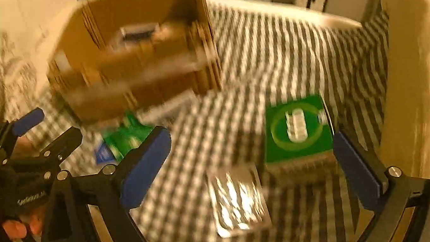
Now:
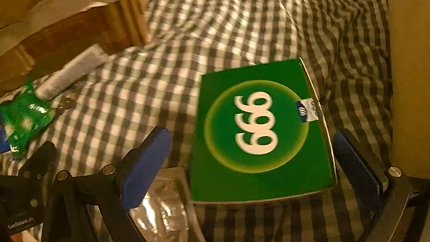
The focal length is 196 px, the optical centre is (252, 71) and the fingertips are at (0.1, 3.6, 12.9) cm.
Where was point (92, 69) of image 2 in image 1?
[185, 107]
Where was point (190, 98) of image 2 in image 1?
[256, 122]
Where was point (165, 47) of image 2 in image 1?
[235, 91]
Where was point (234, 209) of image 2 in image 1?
[286, 188]
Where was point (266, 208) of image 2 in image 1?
[307, 186]
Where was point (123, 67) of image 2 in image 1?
[207, 105]
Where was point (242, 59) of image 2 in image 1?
[288, 94]
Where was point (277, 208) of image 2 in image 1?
[314, 186]
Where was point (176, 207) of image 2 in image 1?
[250, 188]
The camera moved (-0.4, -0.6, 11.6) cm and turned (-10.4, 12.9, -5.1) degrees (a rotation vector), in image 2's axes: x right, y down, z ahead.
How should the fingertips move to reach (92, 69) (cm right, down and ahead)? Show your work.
Match in image 1: (185, 107)
Lens distortion: too large to triangulate
Estimated depth ~ 16.0 cm
Right of the camera ~ -17.5 cm
Down from the camera ~ -0.3 cm
From the fingertips = (right, down, depth) - fingertips = (-17.5, -0.3, 16.0) - (0.1, 3.6, 12.9) = (-17.6, -3.9, 3.1) cm
Between the fingers? no
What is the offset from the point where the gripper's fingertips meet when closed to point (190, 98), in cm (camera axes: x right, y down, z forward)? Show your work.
Match in image 1: (256, 122)
Lens distortion: too large to triangulate
Estimated depth ~ 18.9 cm
Right of the camera ~ -6.3 cm
Down from the camera ~ 2.7 cm
From the fingertips = (right, down, depth) - fingertips = (-6.3, 2.7, 18.9) - (0.1, 3.6, 12.9) = (-6.4, -0.9, 6.0) cm
Between the fingers? no
